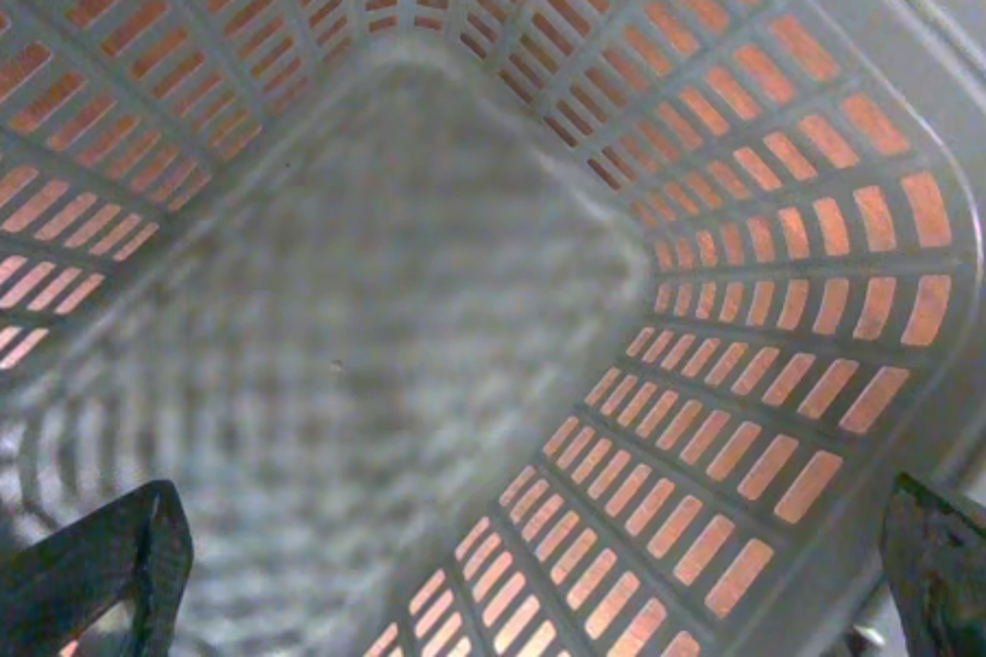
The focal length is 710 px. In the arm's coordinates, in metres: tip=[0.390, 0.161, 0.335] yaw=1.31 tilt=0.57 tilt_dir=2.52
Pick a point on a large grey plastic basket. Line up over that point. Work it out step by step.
Large grey plastic basket: pixel (507, 217)
Spot straight below the gripper: (414, 364)
Offset right in the picture ≈ 0.051 m
Offset up in the picture ≈ 0.086 m
Picture right, in the arm's axes = (cos(yaw), sin(yaw)) = (cos(1.31), sin(1.31)) = (0.258, 0.966)
Picture up, in the arm's axes = (-sin(yaw), cos(yaw)) = (-0.966, 0.258)
Move = offset right · picture right + offset up · picture up = 0.051 · (0.258, 0.966) + 0.086 · (-0.966, 0.258) = (-0.070, 0.071) m
Target = tip + move = (0.390, 0.161) + (-0.070, 0.071) = (0.320, 0.232) m
Distance to move = √((-0.070)² + 0.071²) = 0.100 m
Lined up to begin with (within 0.02 m)? 0.100 ≥ 0.02, so no
